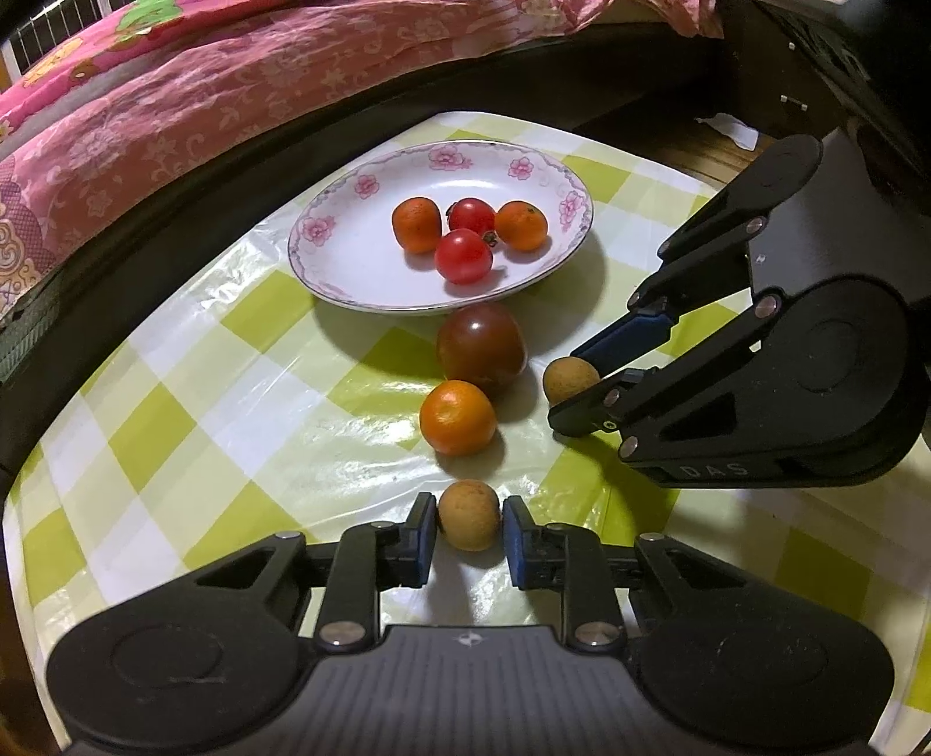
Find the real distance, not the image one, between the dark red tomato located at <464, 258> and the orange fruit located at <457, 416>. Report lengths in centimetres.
around 9.2 cm
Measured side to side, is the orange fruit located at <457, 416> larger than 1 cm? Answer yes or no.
yes
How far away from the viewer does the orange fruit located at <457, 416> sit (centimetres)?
around 16.6 cm
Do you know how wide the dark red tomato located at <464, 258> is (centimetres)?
around 2.9 cm
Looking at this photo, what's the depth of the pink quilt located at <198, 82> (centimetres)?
around 20.6 cm
